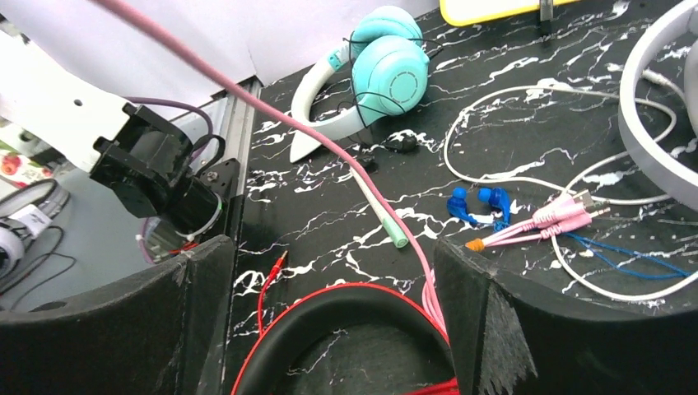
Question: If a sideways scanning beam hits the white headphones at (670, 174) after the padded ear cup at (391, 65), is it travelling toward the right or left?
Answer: Right

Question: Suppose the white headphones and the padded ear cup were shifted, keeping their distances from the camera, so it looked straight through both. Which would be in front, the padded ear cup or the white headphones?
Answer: The white headphones

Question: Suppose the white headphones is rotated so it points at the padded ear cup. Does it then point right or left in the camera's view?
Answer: Left

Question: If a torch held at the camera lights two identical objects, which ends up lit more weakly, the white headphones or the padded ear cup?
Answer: The padded ear cup

